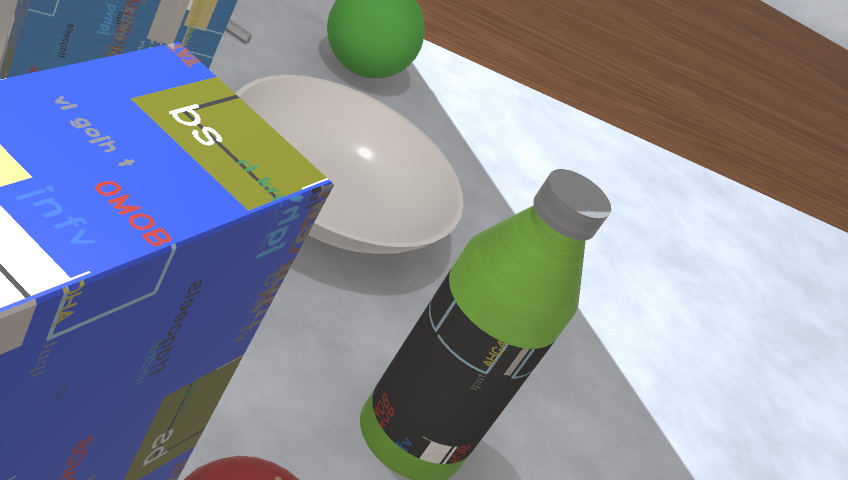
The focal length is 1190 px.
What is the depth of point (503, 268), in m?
0.499
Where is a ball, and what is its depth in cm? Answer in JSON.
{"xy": [376, 35], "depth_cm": 77.8}
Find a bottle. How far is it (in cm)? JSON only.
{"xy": [484, 332], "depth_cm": 50.8}
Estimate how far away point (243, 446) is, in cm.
53.2
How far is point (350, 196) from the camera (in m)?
0.705
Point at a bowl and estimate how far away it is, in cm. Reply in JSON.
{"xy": [362, 164], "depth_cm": 73.1}
